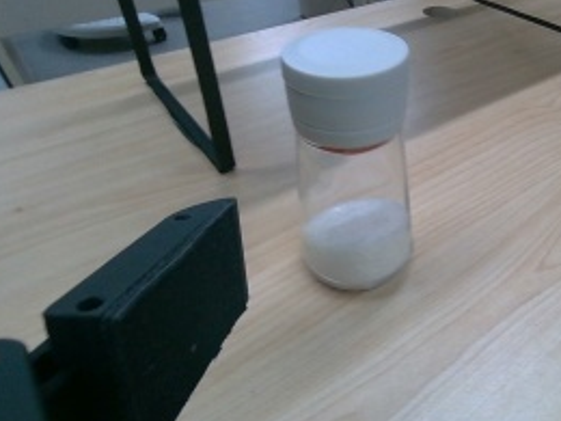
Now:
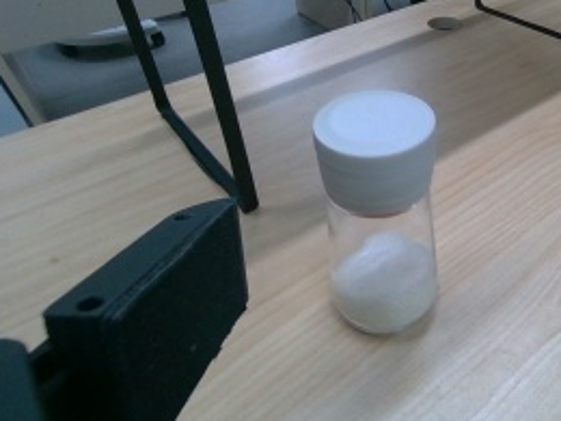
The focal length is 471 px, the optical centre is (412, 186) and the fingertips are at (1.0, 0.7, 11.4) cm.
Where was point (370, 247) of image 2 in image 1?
[341, 198]
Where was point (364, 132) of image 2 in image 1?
[334, 57]
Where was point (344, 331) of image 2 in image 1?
[312, 286]
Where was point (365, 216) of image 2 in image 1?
[333, 151]
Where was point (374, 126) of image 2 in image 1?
[345, 53]
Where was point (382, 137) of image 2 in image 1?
[352, 61]
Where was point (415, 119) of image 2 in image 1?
[387, 49]
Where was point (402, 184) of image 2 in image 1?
[372, 112]
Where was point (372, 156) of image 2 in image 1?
[341, 77]
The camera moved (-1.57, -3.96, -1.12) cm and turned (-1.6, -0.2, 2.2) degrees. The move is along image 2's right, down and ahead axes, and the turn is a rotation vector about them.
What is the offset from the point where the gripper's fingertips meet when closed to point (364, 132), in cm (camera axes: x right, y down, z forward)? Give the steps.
Match in image 1: (334, 57)
Lens distortion: small
Corrected for the turn = (334, 57) rotated by (1.6, 0.2, -2.2) degrees = (330, 46)
Shift in y = 46 - 132 = -86 px
Pixels from centre = 46 - 186 = -140 px
Depth = (focal length * move down - pixels from centre * move ahead) / shift = (471 * (-3.96) - (-140) * (-1.12)) / (-86) = (-1865.16 - 156.8) / (-86) = -2021.96 / (-86) = 23.5 cm
Right of the camera = (x - centre x) * depth / focal length = (364 - 412) * 23.5 / 471 = -2.4 cm
Down from the camera = (y - centre y) * depth / focal length = (132 - 186) * 23.5 / 471 = -2.7 cm
From the fingertips = (right, down, depth) - fingertips = (-2.4, -2.7, 23.5) - (1.0, 0.7, 11.4) = (-3.4, -3.4, 12.1) cm
Between the fingers? no
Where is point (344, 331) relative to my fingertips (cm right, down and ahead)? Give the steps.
Match in image 1: (312, 286)
Lens distortion: small
Corrected for the turn = (312, 286) rotated by (1.6, 0.2, -2.2) degrees = (318, 276)
Shift in y = 276 - 331 = -55 px
Pixels from centre = 276 - 186 = 90 px
Depth = (focal length * move down - pixels from centre * move ahead) / shift = (471 * (-3.96) - 90 * (-1.12)) / (-55) = (-1865.16 - (-100.8)) / (-55) = -1764.36 / (-55) = 32.1 cm
Right of the camera = (x - centre x) * depth / focal length = (344 - 412) * 32.1 / 471 = -4.6 cm
Down from the camera = (y - centre y) * depth / focal length = (331 - 186) * 32.1 / 471 = 9.9 cm
From the fingertips = (right, down, depth) - fingertips = (-4.6, 9.9, 32.1) - (1.0, 0.7, 11.4) = (-5.6, 9.2, 20.7) cm
Between the fingers? no
